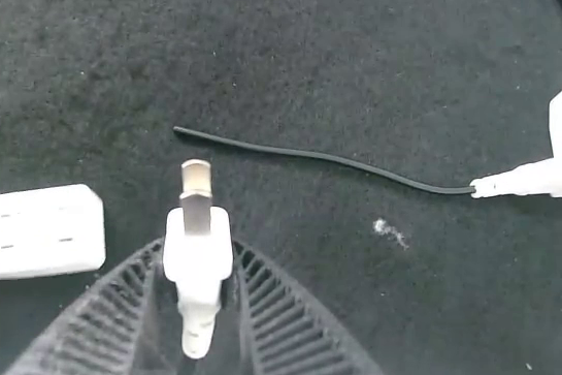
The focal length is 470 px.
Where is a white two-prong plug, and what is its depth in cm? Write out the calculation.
Position in the image: (196, 244)
Edges: (163, 259), (232, 259)
Size in the image = 232 - 163 = 69 px
Physical size ≈ 1.7 cm
Depth = focal length * physical size / size in the image = 470 * 1.7 / 69 = 11.6 cm
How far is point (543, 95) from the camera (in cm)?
21.1
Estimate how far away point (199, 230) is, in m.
0.115
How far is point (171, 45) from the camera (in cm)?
21.3
